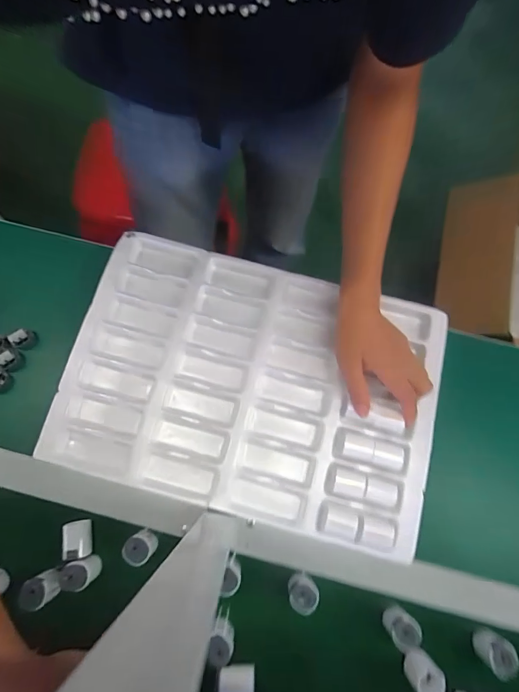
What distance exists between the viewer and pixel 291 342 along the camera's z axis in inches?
20.51

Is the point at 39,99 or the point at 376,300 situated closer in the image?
the point at 376,300

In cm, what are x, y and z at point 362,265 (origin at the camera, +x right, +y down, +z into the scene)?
(12.4, -9.7, 46.4)

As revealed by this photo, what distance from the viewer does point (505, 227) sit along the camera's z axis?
0.954m

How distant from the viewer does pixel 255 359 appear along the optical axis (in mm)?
495

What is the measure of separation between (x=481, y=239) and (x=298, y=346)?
0.754 meters

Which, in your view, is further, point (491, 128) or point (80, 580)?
point (491, 128)

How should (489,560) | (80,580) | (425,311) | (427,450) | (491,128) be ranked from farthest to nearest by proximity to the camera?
(491,128), (489,560), (425,311), (427,450), (80,580)

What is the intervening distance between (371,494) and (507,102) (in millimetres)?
1658

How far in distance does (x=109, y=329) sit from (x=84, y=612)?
329 mm

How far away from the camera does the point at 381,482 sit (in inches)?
17.87

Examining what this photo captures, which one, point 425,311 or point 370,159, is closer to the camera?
point 370,159

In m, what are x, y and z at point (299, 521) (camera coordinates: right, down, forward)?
(0.047, 0.206, 0.455)

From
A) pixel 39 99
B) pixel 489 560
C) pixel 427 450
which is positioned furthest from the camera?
pixel 39 99

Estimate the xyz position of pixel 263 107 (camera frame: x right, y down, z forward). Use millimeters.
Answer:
(5, -307, 498)

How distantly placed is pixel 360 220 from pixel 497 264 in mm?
685

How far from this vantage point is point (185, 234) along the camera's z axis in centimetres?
68.2

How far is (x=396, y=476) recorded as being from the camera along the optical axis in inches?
18.33

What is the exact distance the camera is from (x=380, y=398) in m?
0.489

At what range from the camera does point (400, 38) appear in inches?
13.93

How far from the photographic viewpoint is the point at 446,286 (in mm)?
1037

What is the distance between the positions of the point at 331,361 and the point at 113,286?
0.999 feet

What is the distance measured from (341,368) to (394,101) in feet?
0.976
